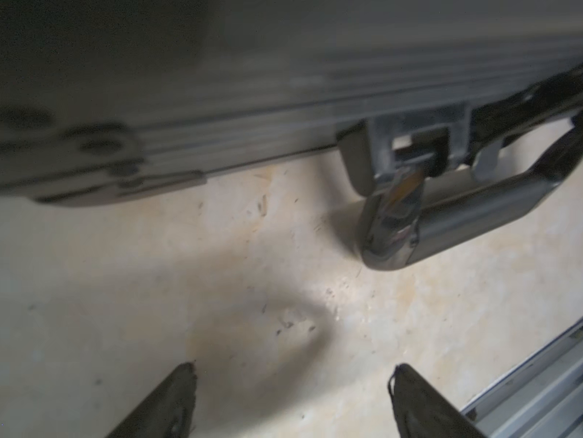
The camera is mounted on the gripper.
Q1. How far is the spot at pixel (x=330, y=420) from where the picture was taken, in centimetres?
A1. 11.6

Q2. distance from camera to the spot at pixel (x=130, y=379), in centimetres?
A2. 8.5

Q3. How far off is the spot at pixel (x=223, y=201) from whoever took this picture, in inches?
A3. 3.7

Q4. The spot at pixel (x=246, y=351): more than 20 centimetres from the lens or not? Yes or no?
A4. No.

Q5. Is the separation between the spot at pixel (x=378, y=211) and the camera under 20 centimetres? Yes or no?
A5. Yes.

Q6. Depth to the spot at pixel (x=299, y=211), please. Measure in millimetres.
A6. 107

